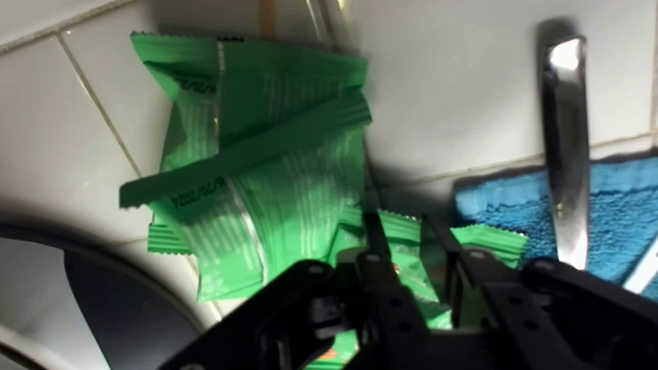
Input: What's the depth of pixel (405, 250) in this frame? (Unit: millimeters)
Output: 168 mm
Input: Could you estimate how far pixel (278, 212) is from the camera? (Unit: millimeters)
Output: 139 mm
Input: Need depth of pixel (479, 67) from the camera. (Unit: millimeters)
Output: 149 mm
Input: Depth estimate for pixel (135, 60), please. (Unit: millimeters)
Output: 168 mm
